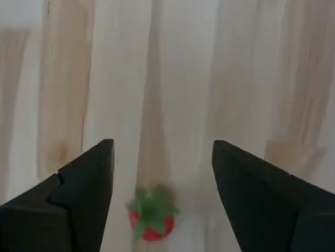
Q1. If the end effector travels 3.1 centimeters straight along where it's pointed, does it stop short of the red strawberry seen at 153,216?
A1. yes

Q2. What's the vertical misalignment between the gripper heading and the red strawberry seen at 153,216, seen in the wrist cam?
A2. down: 10.1 centimeters

